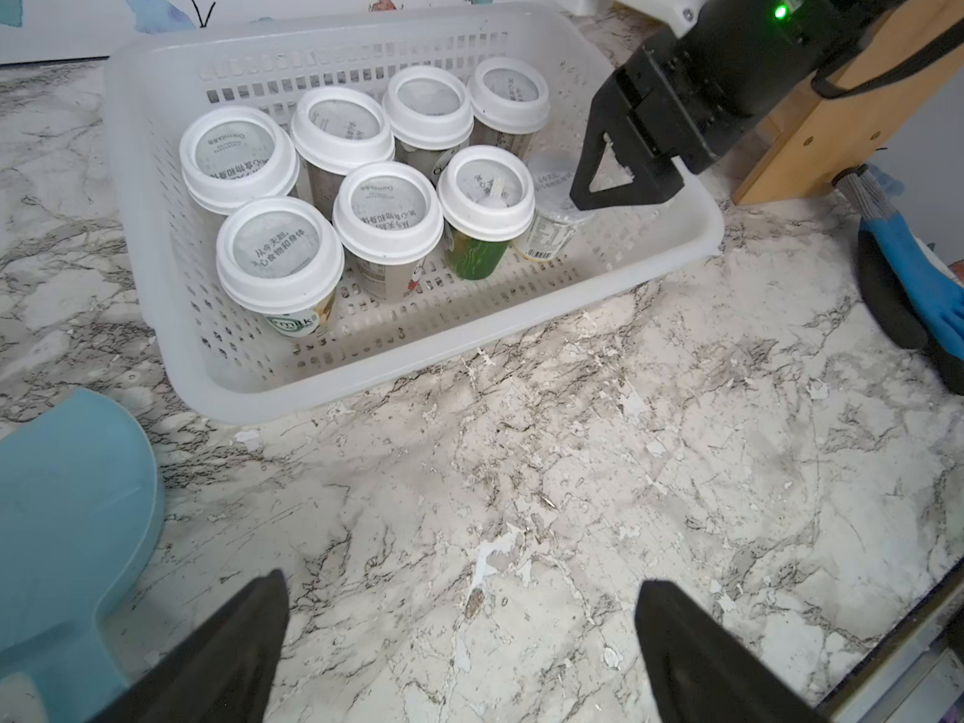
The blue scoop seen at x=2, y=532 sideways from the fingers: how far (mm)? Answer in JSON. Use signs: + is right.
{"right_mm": -262}
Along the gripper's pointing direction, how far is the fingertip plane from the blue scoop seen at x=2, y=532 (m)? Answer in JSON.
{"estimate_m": 0.104}
